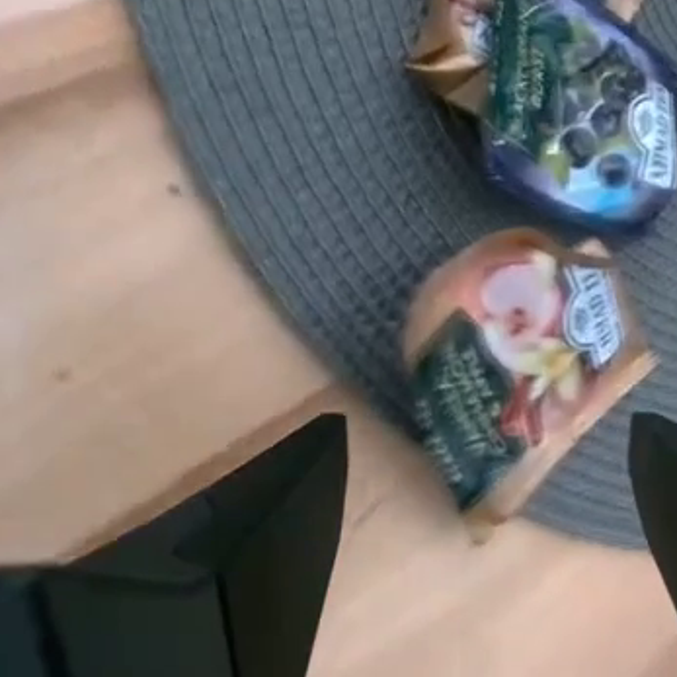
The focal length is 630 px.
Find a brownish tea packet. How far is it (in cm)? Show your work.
Position in the image: (527, 350)
Opposite edges: (460, 254), (570, 447)
Size in the image = √((570 − 460)² + (447 − 254)²) = 222 px
Real size ≈ 5.4 cm
Distance = focal length × real size ÷ size in the image = 630 × 5.4 ÷ 222 = 15.3 cm
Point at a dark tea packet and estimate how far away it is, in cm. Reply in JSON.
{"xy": [578, 133], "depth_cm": 16.4}
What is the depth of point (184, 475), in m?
0.13
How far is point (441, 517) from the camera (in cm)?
15.7
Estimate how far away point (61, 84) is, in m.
0.12
